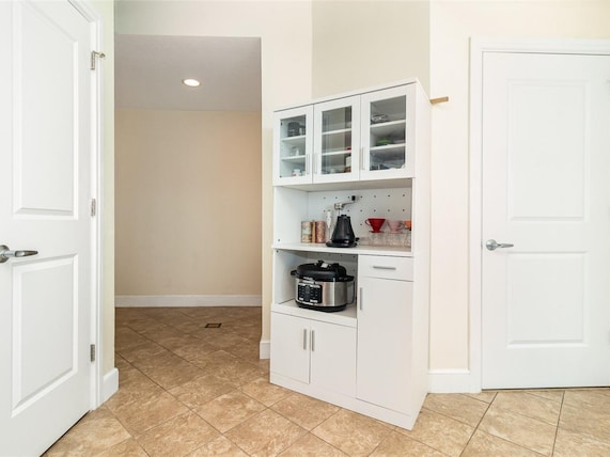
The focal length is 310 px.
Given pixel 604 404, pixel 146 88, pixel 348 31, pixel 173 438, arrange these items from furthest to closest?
pixel 146 88 > pixel 348 31 > pixel 604 404 > pixel 173 438

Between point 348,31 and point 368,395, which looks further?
point 348,31

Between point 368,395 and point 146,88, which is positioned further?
point 146,88

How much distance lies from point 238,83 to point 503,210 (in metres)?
2.72

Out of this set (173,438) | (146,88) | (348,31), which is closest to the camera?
(173,438)

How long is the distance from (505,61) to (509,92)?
7.8 inches

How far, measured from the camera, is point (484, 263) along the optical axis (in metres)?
1.96

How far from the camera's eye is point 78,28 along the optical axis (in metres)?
1.63

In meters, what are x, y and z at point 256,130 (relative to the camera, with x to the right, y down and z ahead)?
(-0.62, -1.28, 4.01)

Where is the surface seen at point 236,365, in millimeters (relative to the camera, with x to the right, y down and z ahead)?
(-514, 1037, 2318)

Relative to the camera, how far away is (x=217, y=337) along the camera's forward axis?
289 centimetres

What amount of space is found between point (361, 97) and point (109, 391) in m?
2.32

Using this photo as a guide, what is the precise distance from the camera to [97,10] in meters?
1.77

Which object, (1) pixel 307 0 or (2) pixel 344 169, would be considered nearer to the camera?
(2) pixel 344 169

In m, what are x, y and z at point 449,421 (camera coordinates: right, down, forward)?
(0.78, 1.05, 1.65)

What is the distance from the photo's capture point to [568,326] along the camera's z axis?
1973 millimetres

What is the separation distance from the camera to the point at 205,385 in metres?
2.01

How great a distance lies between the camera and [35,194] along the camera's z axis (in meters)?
1.39

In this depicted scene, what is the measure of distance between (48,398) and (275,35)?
8.87 feet

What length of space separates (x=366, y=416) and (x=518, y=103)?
2148 mm

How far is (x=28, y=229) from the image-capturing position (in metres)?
1.35

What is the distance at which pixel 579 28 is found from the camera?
1959 millimetres

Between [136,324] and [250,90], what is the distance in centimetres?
281
